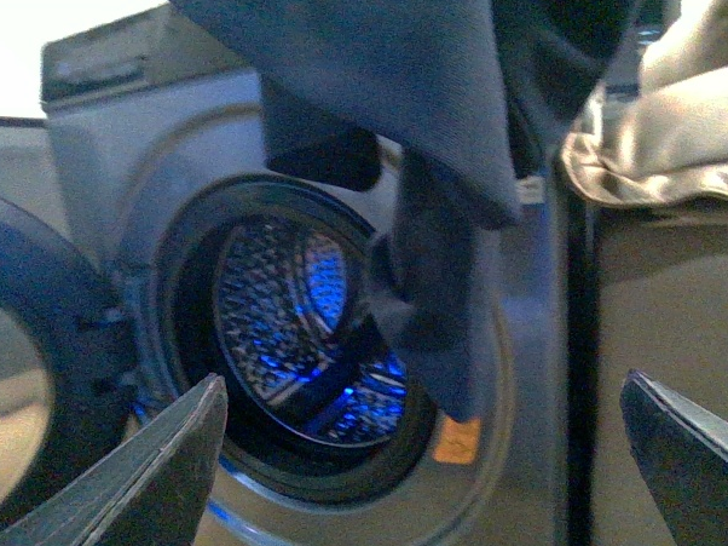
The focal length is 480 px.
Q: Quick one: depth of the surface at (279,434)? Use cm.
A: ~64.7 centimeters
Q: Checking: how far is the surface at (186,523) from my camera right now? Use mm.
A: ~85 millimeters
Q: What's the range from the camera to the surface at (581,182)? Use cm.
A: ~31.5 centimeters
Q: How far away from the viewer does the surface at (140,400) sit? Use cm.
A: ~65.2 centimeters
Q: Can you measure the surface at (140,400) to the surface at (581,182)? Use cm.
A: ~60.4 centimeters
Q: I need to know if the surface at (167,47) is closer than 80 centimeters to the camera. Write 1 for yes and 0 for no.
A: 1
